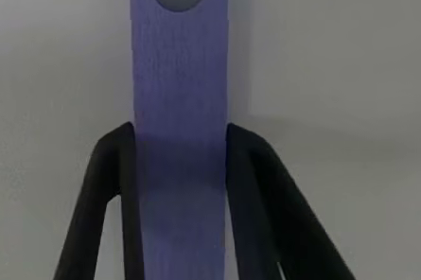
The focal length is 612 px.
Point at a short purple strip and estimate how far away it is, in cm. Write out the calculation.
Location: (178, 74)
Endpoints: (137, 150), (224, 150)
Span in the image = 224 - 137 = 87 px
Actual span ≈ 1.6 cm
Depth = focal length * actual span / span in the image = 612 * 1.6 / 87 = 11.3 cm
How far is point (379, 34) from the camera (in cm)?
11.3
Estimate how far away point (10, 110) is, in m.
0.119
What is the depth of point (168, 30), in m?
0.105
